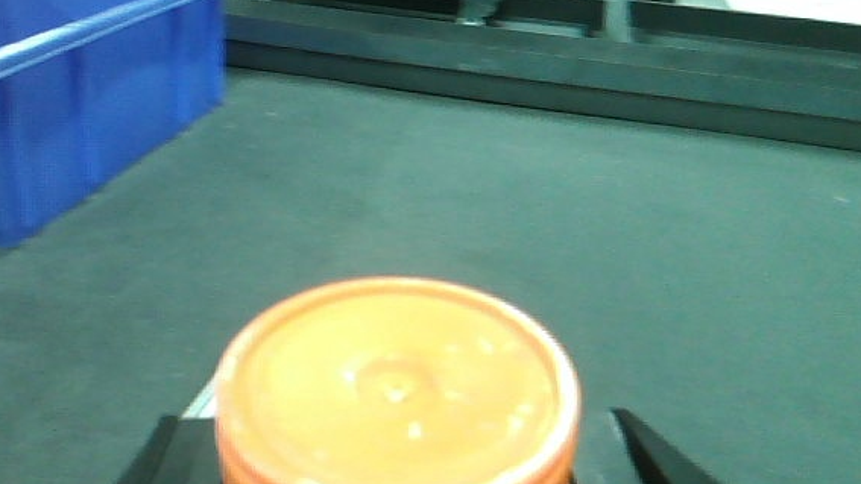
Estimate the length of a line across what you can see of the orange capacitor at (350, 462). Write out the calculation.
Real span ≈ 4.2 cm
Opposite edges: (220, 462), (573, 462)
Span in the image = 573 - 220 = 353 px
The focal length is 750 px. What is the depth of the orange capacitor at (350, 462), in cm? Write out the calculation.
Distance = focal length · real span / span in the image = 750 · 4.2 / 353 = 8.9 cm
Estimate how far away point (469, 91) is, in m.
1.115
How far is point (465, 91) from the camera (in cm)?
111.7
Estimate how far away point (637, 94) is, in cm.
104.9
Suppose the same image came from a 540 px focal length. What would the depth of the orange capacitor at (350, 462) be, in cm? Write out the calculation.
Distance = focal length · real span / span in the image = 540 · 4.2 / 353 = 6.4 cm
